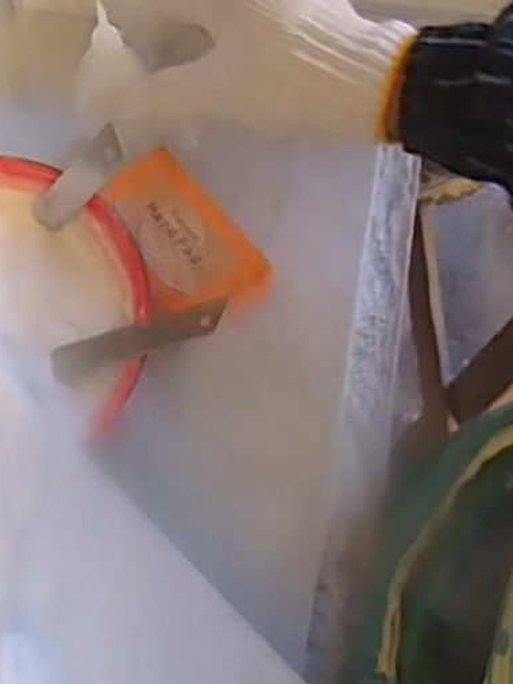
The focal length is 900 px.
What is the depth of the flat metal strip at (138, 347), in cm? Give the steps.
Opposite edges: (52, 368), (226, 310)
True size ≈ 8.6 cm
Apparent size = √((226 − 52)² + (368 − 310)²) = 183 px
Depth = focal length × true size ÷ apparent size = 900 × 8.6 ÷ 183 = 42.3 cm
